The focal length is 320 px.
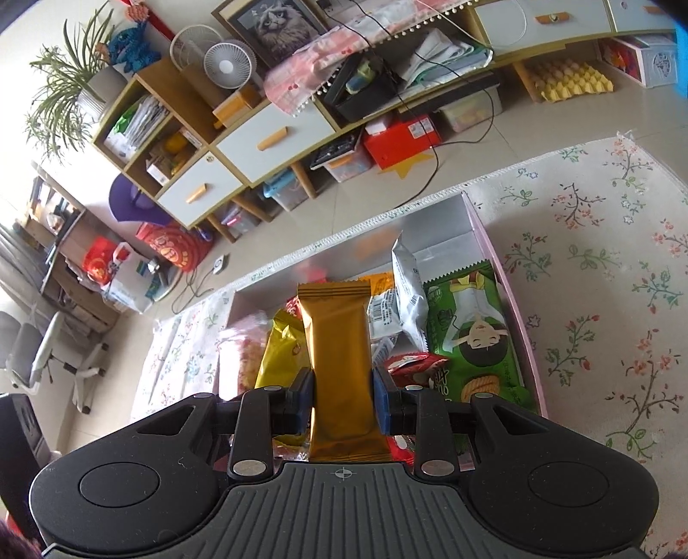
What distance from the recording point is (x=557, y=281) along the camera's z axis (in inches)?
7.17

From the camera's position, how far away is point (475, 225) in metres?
0.21

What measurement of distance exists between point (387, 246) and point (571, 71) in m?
1.05

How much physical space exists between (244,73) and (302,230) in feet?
1.78

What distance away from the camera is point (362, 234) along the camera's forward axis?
25.2 cm

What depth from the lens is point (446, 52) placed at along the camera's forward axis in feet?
2.06

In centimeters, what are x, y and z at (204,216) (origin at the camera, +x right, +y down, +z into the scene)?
(-52.8, -30.5, 109.2)

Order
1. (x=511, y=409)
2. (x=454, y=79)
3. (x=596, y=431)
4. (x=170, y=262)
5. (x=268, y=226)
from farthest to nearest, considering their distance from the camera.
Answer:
(x=170, y=262)
(x=268, y=226)
(x=454, y=79)
(x=596, y=431)
(x=511, y=409)

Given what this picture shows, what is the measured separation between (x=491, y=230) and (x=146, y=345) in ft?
5.07

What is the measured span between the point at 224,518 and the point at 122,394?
65.03 inches

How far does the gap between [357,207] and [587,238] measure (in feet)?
2.48

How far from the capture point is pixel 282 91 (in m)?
0.73

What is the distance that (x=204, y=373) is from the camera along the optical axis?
33.6 cm

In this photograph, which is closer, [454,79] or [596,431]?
[596,431]

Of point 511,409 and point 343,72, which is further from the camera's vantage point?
point 343,72

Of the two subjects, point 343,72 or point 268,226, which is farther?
point 268,226

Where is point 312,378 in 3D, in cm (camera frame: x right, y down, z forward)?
(-1.3, 3.1, 11.9)

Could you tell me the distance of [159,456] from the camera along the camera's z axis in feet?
0.18

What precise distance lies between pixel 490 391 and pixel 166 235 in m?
1.40

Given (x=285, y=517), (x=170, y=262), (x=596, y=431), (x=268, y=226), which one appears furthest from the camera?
(x=170, y=262)

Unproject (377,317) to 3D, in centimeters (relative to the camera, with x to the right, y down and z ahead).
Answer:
(2.2, 1.4, 22.6)

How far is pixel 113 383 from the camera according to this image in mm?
1359

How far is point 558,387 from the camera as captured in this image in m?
0.15
